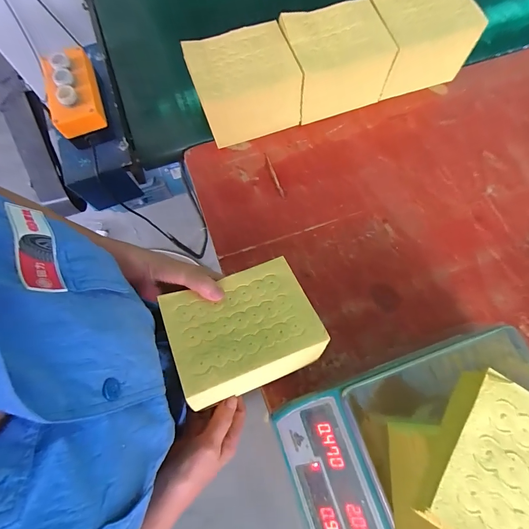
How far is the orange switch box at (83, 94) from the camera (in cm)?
51.7
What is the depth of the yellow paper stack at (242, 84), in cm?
54.6
